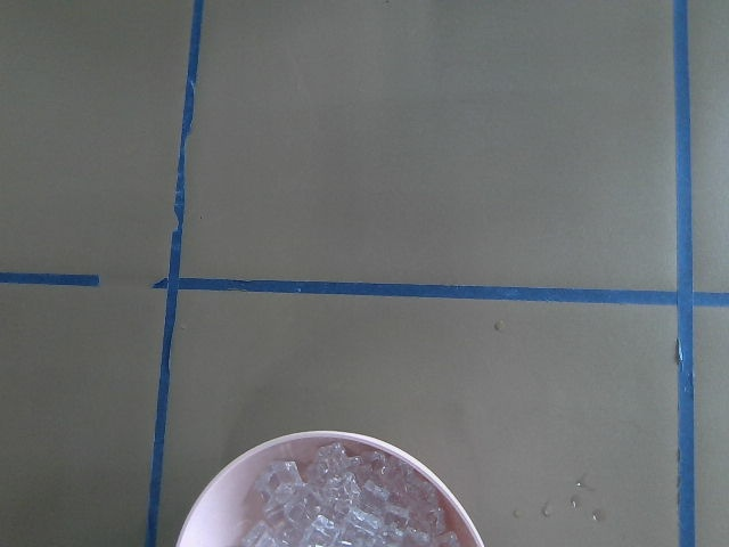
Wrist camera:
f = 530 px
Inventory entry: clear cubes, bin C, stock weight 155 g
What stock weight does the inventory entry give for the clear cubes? The entry gives a stock weight of 155 g.
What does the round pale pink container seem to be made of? Probably plastic
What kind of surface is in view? A flat greyish-brown surface marked with blue tape
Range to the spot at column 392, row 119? ~43.5 centimeters
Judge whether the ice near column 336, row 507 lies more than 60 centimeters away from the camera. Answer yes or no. no
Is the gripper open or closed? No gripper can be seen in this photo, so I can't tell.
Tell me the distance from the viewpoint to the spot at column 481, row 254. ~41.1 centimeters
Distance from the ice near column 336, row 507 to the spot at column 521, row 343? ~17.9 centimeters
